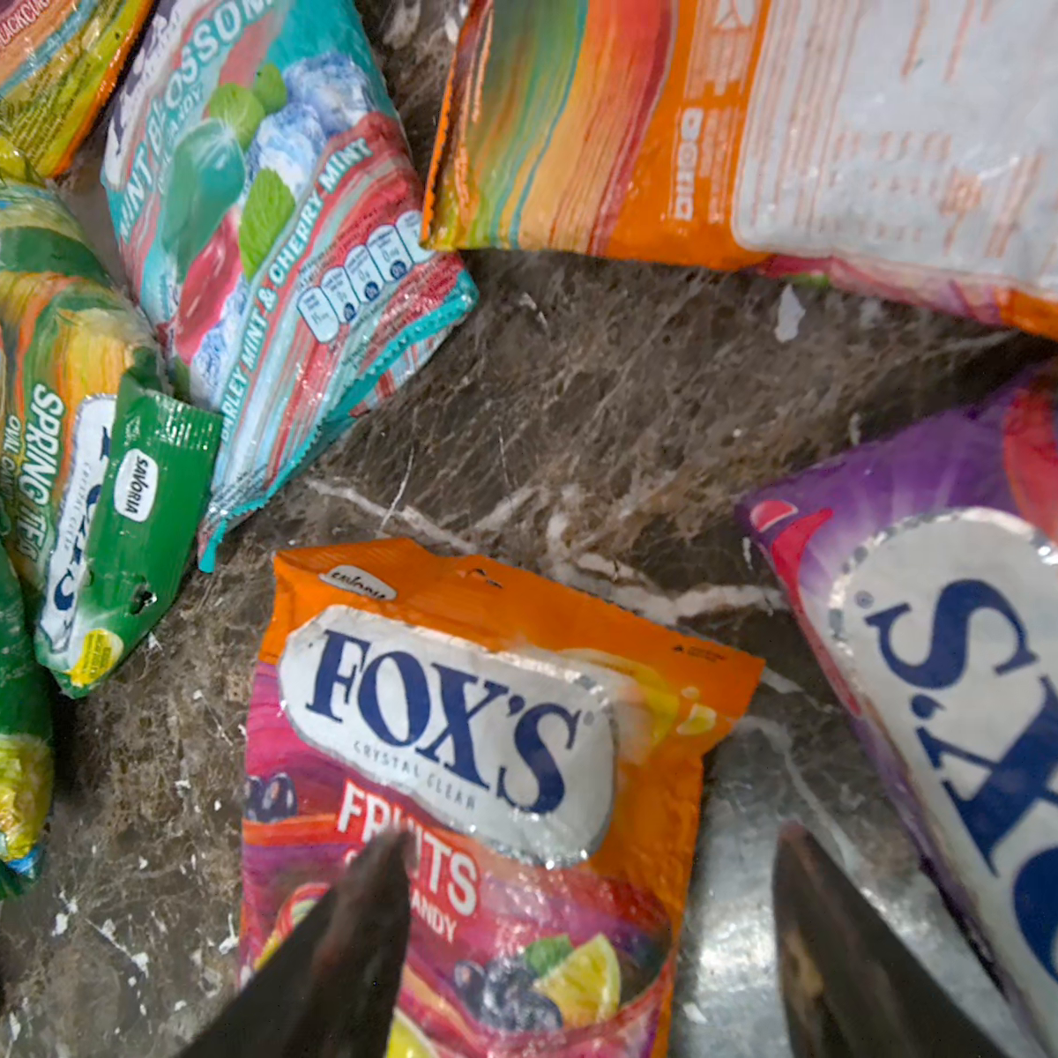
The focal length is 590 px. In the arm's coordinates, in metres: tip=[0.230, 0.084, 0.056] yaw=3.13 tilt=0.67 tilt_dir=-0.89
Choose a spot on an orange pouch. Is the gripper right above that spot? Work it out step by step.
Orange pouch: pixel (465, 703)
Where the gripper would land: (634, 808)
Error right in the image ≈ -0.035 m
Error up in the image ≈ 0.017 m
Image right, in the arm's axes = (cos(yaw), sin(yaw)) = (cos(3.13), sin(3.13)) = (-1.000, 0.012)
Image up, in the arm's axes = (-sin(yaw), cos(yaw)) = (-0.012, -1.000)
Move = error right × image right + error up × image up = -0.035 × (-1.000, 0.012) + 0.017 × (-0.012, -1.000) = (0.035, -0.017) m
New position = tip + move = (0.230, 0.084) + (0.035, -0.017) = (0.265, 0.067) m
Length of the move = √(0.035² + (-0.017)²) = 0.039 m
Lined up (within 0.02 m)? 0.039 ≥ 0.02, so no
